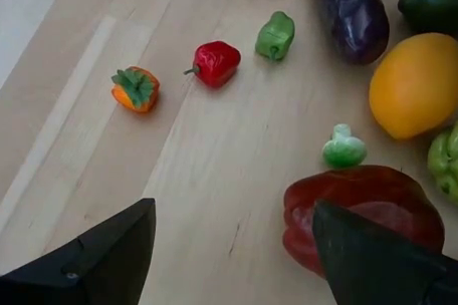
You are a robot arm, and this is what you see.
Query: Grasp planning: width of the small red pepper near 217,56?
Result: 0.033 m
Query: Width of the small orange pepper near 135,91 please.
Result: 0.034 m
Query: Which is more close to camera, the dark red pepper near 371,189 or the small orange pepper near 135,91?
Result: The dark red pepper
